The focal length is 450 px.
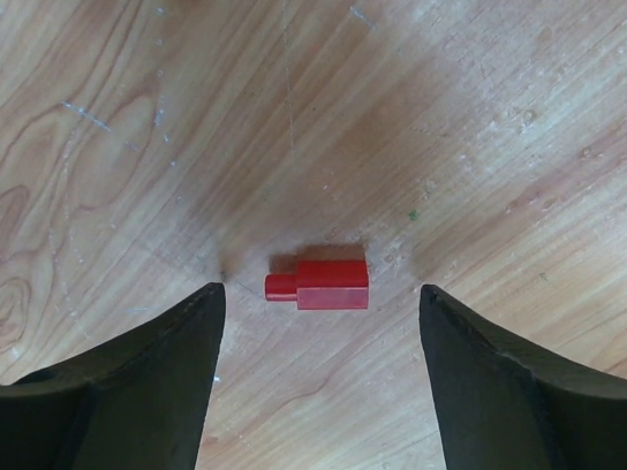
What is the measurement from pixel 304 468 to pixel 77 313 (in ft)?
0.42

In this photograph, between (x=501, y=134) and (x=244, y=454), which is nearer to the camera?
(x=501, y=134)

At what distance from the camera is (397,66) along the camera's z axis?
11.9cm

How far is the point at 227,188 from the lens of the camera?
139 mm

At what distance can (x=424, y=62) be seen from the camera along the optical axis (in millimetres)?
119

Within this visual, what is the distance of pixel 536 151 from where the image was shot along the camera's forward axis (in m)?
0.13

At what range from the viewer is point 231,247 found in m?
0.15

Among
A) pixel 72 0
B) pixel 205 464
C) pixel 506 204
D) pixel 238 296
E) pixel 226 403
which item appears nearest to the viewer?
pixel 72 0

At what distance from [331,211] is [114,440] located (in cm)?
8.9

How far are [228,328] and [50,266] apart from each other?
0.213ft

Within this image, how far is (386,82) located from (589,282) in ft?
0.34

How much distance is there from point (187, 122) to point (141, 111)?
0.01m

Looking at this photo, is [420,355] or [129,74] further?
[420,355]

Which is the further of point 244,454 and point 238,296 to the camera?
point 244,454

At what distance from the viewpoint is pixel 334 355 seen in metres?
0.17

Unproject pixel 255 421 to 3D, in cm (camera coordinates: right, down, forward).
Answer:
(-2.5, 8.2, 19.7)

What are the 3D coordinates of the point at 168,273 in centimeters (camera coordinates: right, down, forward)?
(-5.0, 1.3, 15.6)

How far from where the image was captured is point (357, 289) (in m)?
0.14

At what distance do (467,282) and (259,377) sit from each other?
90 mm

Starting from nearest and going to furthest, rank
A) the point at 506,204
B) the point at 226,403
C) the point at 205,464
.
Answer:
the point at 506,204, the point at 226,403, the point at 205,464

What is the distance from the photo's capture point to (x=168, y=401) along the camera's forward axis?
9.8cm

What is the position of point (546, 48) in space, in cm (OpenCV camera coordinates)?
(6.2, -4.9, 11.6)

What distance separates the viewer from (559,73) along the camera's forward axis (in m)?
0.12
